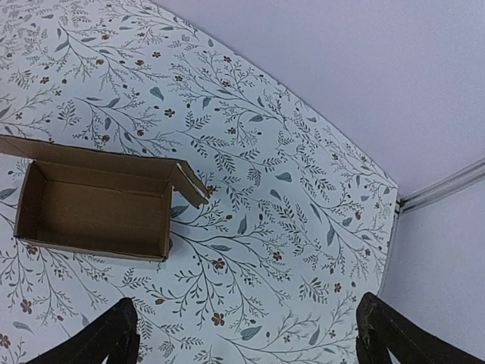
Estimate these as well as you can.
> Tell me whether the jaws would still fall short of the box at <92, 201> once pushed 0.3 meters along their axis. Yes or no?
no
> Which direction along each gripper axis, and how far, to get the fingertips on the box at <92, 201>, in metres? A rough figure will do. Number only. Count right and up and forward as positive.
[-0.20, -0.06, 0.20]
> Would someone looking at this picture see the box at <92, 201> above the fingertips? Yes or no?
yes
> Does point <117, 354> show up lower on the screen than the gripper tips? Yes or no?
yes
